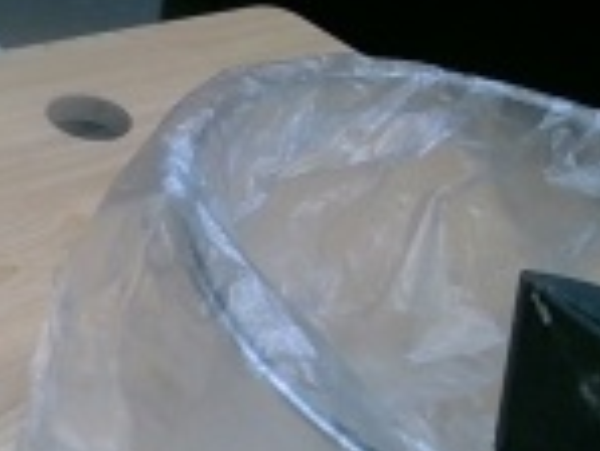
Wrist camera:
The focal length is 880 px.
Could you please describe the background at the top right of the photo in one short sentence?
The background there is very dark, almost black.
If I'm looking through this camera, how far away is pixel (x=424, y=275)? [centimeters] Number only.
25.9
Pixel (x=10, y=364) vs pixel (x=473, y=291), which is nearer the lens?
pixel (x=473, y=291)
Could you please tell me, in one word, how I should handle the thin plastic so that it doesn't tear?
Gently
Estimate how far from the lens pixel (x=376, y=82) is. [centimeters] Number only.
24.8
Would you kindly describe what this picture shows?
A round-rimmed container lined with clear, crinkled plastic is seen close up beside a pale wooden panel with a hole in it, with a dark object at the lower right edge.
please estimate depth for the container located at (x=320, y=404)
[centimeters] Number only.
13.0
